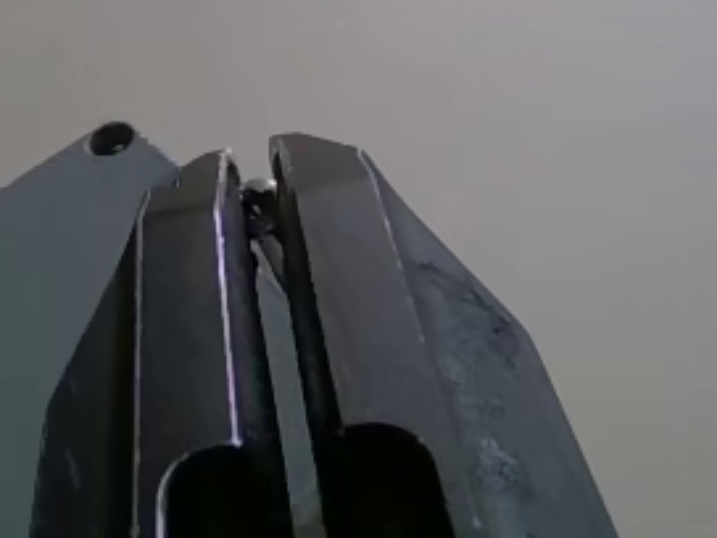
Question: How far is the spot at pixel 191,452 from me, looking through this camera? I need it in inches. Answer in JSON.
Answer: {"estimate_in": 2.4}

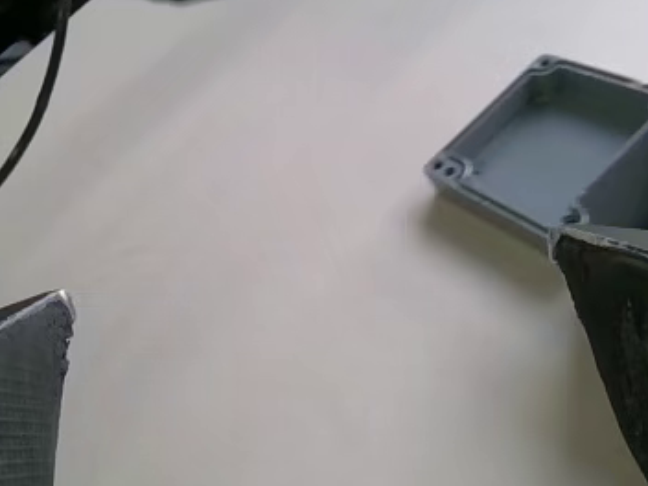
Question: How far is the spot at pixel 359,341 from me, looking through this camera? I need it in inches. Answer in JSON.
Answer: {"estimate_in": 10.3}

